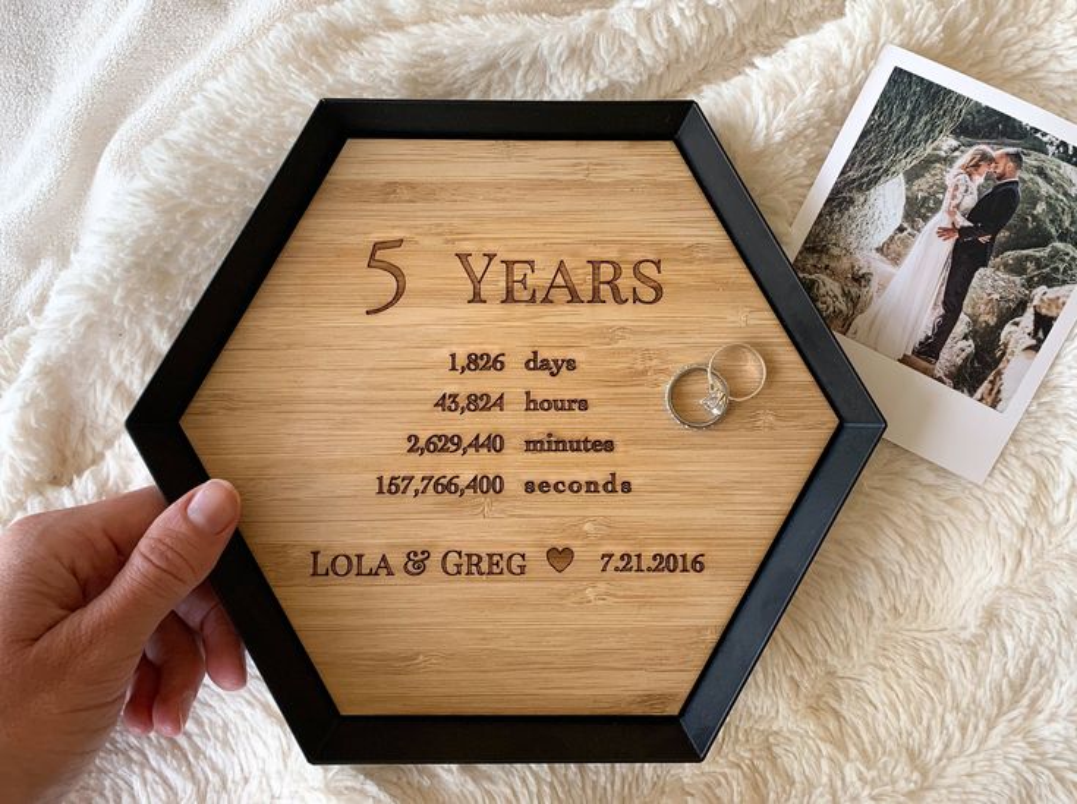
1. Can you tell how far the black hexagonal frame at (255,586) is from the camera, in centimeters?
40.1 centimeters
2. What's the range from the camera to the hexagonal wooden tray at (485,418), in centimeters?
40.6 centimeters
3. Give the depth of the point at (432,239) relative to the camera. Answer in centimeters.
41.1 centimeters
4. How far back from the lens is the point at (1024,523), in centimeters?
44.0 centimeters
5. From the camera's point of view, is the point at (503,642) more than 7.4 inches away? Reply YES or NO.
YES
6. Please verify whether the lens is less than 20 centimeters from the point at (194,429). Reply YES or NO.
NO
